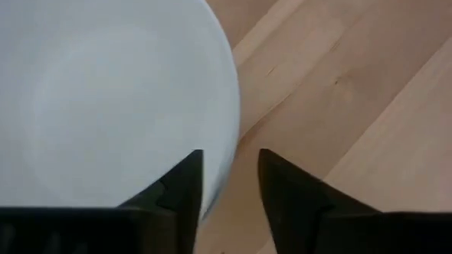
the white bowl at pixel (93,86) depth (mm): 164
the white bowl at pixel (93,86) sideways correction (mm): left: 87
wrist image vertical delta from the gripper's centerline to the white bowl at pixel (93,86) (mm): up: 20
